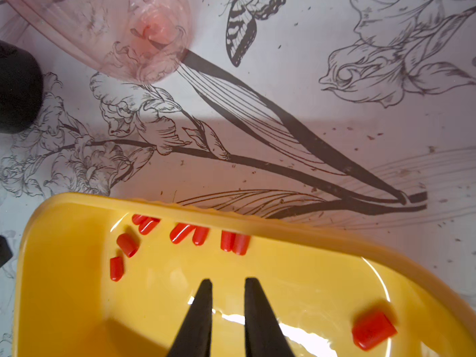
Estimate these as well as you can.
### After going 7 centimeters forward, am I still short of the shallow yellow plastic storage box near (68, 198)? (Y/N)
N

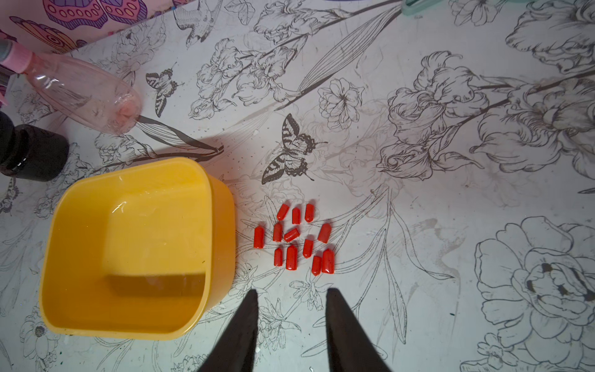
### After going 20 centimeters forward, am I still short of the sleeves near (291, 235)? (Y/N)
N

